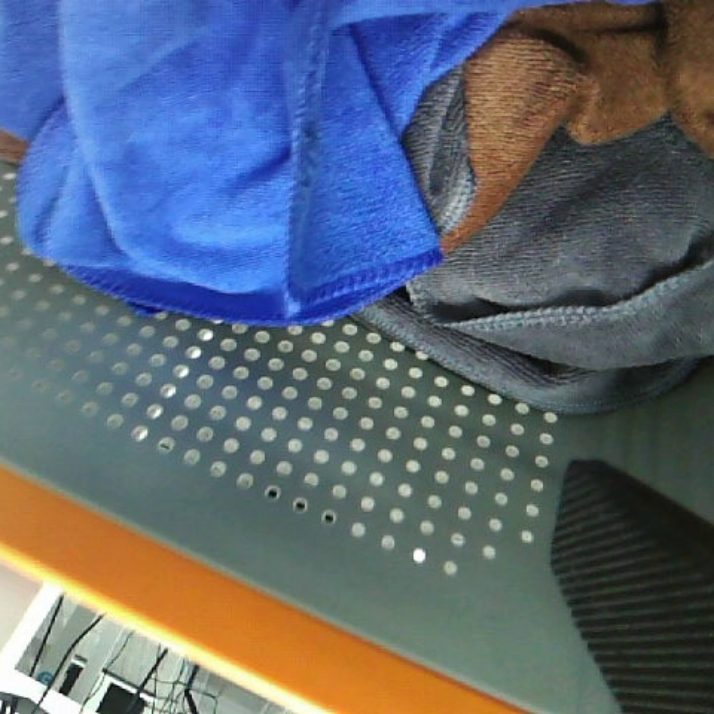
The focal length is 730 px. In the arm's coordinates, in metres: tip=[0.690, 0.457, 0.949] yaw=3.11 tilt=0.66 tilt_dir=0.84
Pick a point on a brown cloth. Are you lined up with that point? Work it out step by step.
Brown cloth: at (597, 76)
Going straight down, the gripper lands at: (506, 76)
Gap right in the image ≈ 0.023 m
Gap up in the image ≈ 0.005 m
Image right, in the arm's axes = (cos(yaw), sin(yaw)) = (cos(3.11), sin(3.11)) = (-1.000, 0.032)
Image up, in the arm's axes = (-sin(yaw), cos(yaw)) = (-0.032, -1.000)
Move = gap right * image right + gap up * image up = 0.023 * (-1.000, 0.032) + 0.005 * (-0.032, -1.000) = (-0.023, -0.004) m
New position = tip + move = (0.690, 0.457) + (-0.023, -0.004) = (0.667, 0.453) m
Length of the move = sqrt((-0.023)^2 + (-0.004)^2) = 0.023 m
Lined up (within 0.02 m)? 0.023 >= 0.02, so no
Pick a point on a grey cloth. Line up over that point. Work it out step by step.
Grey cloth: at (582, 298)
Going straight down, the gripper lands at: (506, 76)
Gap right in the image ≈ 0.044 m
Gap up in the image ≈ -0.053 m
Image right, in the arm's axes = (cos(yaw), sin(yaw)) = (cos(3.11), sin(3.11)) = (-1.000, 0.032)
Image up, in the arm's axes = (-sin(yaw), cos(yaw)) = (-0.032, -1.000)
Move = gap right * image right + gap up * image up = 0.044 * (-1.000, 0.032) + (-0.053) * (-0.032, -1.000) = (-0.042, 0.054) m
New position = tip + move = (0.690, 0.457) + (-0.042, 0.054) = (0.648, 0.511) m
Length of the move = sqrt((-0.042)^2 + 0.054^2) = 0.068 m
Lined up before moving (within 0.02 m)? 0.068 >= 0.02, so no
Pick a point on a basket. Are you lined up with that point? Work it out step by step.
Basket: at (284, 432)
Going straight down, the gripper lands at: (506, 76)
Gap right in the image ≈ -0.031 m
Gap up in the image ≈ -0.112 m
Image right, in the arm's axes = (cos(yaw), sin(yaw)) = (cos(3.11), sin(3.11)) = (-1.000, 0.032)
Image up, in the arm's axes = (-sin(yaw), cos(yaw)) = (-0.032, -1.000)
Move = gap right * image right + gap up * image up = -0.031 * (-1.000, 0.032) + (-0.112) * (-0.032, -1.000) = (0.035, 0.111) m
New position = tip + move = (0.690, 0.457) + (0.035, 0.111) = (0.725, 0.568) m
Length of the move = sqrt(0.035^2 + 0.111^2) = 0.116 m
Lined up (within 0.02 m)? 0.116 >= 0.02, so no
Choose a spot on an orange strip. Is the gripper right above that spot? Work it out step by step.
Orange strip: at (137, 558)
Going straight down, the gripper lands at: (506, 76)
Gap right in the image ≈ -0.052 m
Gap up in the image ≈ -0.110 m
Image right, in the arm's axes = (cos(yaw), sin(yaw)) = (cos(3.11), sin(3.11)) = (-1.000, 0.032)
Image up, in the arm's axes = (-sin(yaw), cos(yaw)) = (-0.032, -1.000)
Move = gap right * image right + gap up * image up = -0.052 * (-1.000, 0.032) + (-0.110) * (-0.032, -1.000) = (0.056, 0.108) m
New position = tip + move = (0.690, 0.457) + (0.056, 0.108) = (0.746, 0.565) m
Length of the move = sqrt(0.056^2 + 0.108^2) = 0.122 m
Lined up (within 0.02 m)? 0.122 >= 0.02, so no
